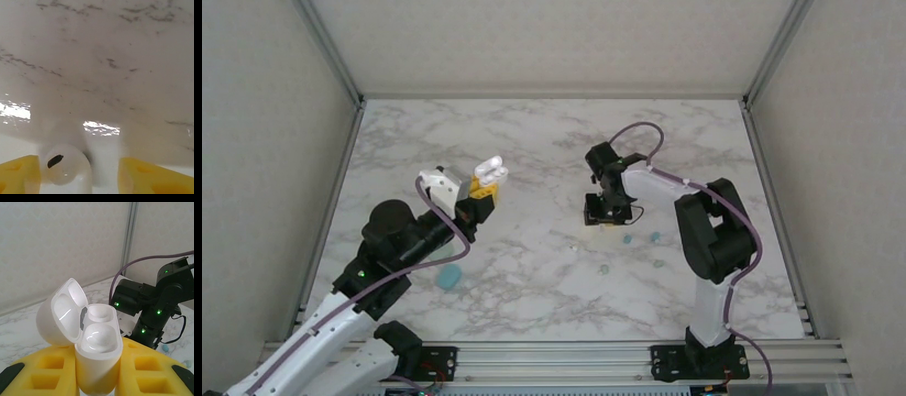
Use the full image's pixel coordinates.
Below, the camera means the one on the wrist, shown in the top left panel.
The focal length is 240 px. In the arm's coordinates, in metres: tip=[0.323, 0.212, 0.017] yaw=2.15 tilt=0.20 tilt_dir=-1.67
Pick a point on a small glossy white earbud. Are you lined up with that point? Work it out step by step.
Small glossy white earbud: at (61, 164)
Going straight down, the gripper lands at: (79, 165)
Error right in the image: about -0.007 m
Error up in the image: about 0.002 m
Image right, in the arm's axes = (cos(yaw), sin(yaw)) = (cos(2.15), sin(2.15)) = (-0.547, 0.837)
Image up, in the arm's axes = (-sin(yaw), cos(yaw)) = (-0.837, -0.547)
Move = error right * image right + error up * image up = -0.007 * (-0.547, 0.837) + 0.002 * (-0.837, -0.547) = (0.002, -0.007) m
New position = tip + move = (0.323, 0.212) + (0.002, -0.007) = (0.325, 0.205) m
Distance to move = sqrt(0.002^2 + (-0.007)^2) = 0.007 m
Lined up (within 0.02 m)? 0.007 < 0.02, so yes
